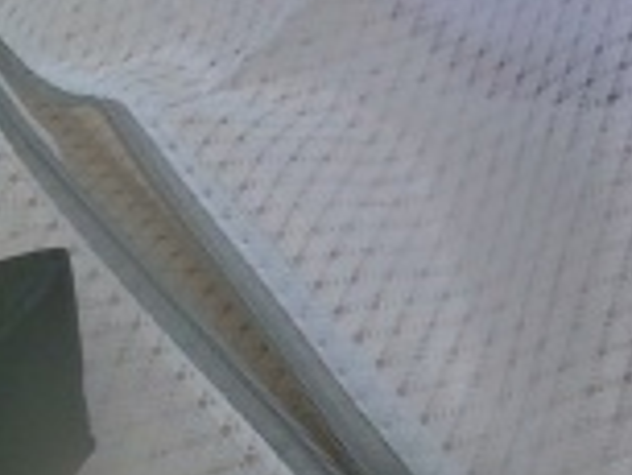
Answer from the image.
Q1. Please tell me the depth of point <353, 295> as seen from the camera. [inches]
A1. 7.3 inches

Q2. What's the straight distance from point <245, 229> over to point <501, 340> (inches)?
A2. 2.4 inches

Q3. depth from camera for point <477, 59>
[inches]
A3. 8.4 inches

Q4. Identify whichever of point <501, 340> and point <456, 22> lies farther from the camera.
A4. point <456, 22>

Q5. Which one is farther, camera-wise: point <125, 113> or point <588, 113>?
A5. point <125, 113>

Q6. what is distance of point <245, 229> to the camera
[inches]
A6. 7.8 inches

